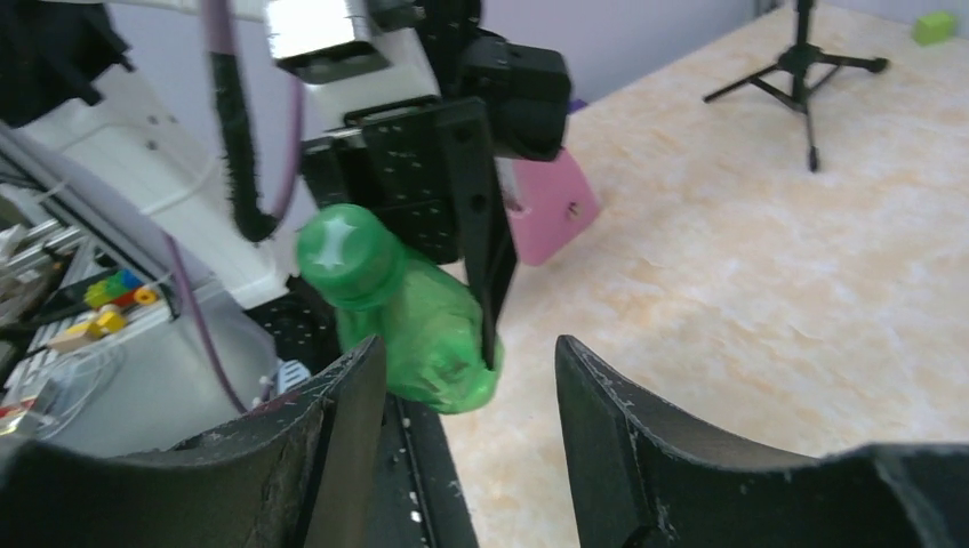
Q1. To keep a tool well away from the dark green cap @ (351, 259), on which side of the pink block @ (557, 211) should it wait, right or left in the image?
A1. right

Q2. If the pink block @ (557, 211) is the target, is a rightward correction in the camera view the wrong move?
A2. no

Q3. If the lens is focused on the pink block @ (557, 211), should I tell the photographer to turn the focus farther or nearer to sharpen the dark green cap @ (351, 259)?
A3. nearer

